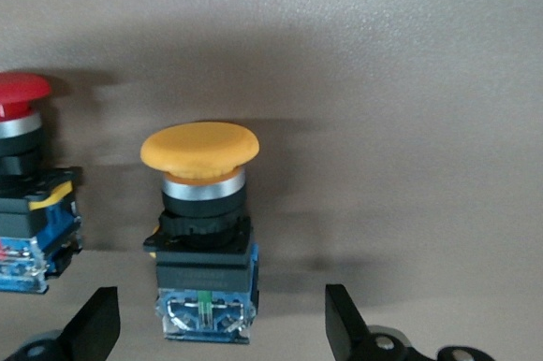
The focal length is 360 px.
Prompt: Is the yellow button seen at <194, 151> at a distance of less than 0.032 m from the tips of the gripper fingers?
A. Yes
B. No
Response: B. No

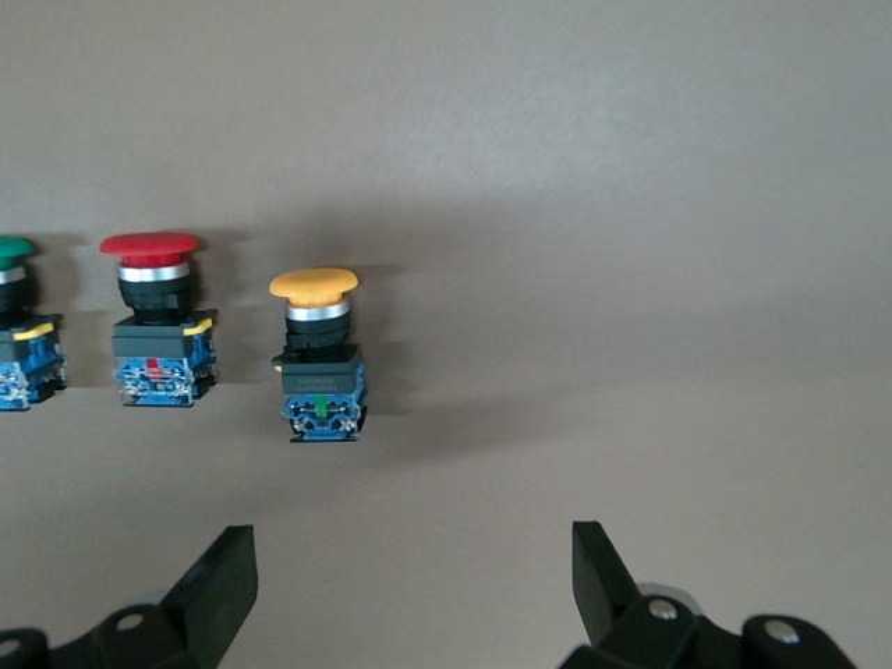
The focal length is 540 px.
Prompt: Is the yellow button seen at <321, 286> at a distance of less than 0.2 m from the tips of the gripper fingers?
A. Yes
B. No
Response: A. Yes

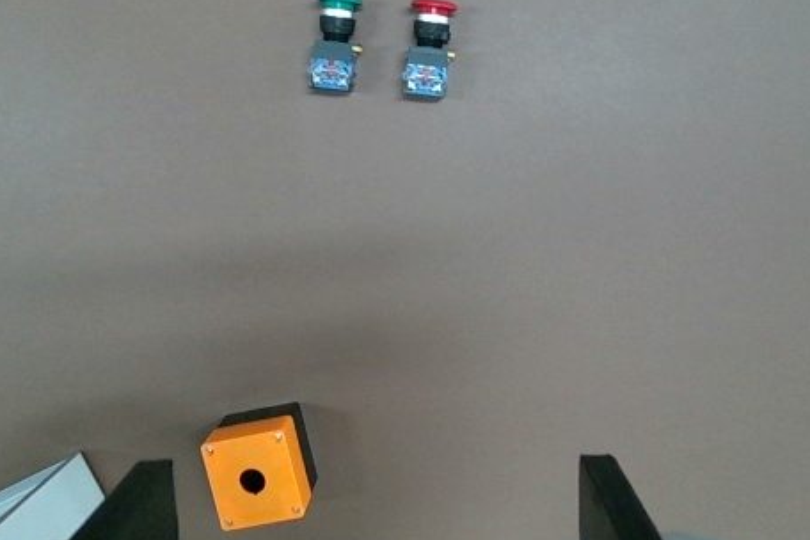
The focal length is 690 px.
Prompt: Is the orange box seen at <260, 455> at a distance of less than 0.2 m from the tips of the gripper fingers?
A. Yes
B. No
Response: B. No

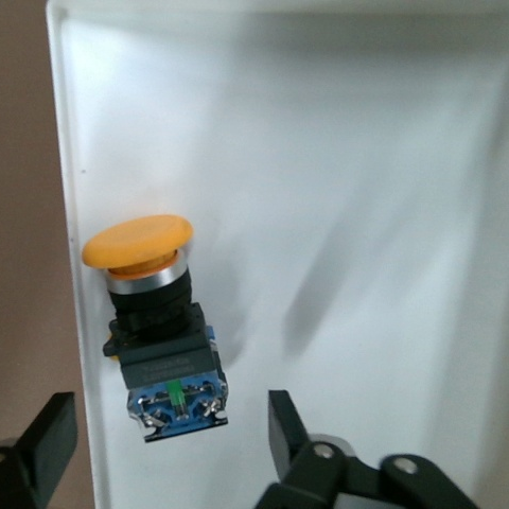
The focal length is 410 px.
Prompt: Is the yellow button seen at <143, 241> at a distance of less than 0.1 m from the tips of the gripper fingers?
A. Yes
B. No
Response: A. Yes

